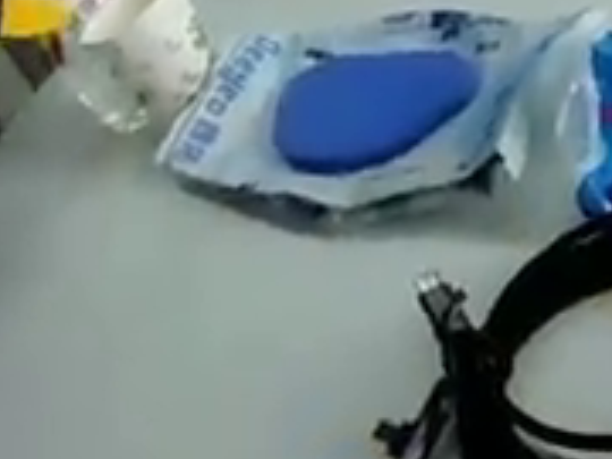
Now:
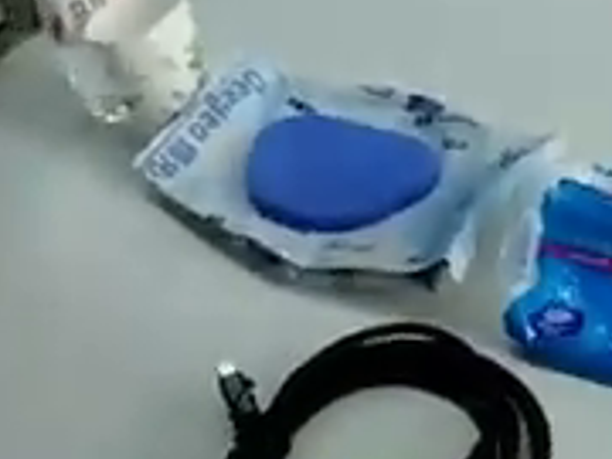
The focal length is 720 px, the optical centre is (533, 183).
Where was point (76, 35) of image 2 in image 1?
[75, 48]
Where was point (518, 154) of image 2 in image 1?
[555, 35]
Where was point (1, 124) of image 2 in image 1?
[30, 164]
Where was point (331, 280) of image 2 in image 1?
[380, 213]
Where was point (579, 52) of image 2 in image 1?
out of view
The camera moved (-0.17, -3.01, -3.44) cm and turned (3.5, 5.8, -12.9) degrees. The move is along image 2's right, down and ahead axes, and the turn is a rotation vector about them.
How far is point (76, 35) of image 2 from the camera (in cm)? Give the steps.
In image 1: (75, 48)
Lens distortion: too large to triangulate
Estimated depth ≈ 36.6 cm
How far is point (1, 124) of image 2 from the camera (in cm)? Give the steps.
In image 1: (30, 164)
Lens distortion: too large to triangulate
Estimated depth ≈ 43.9 cm
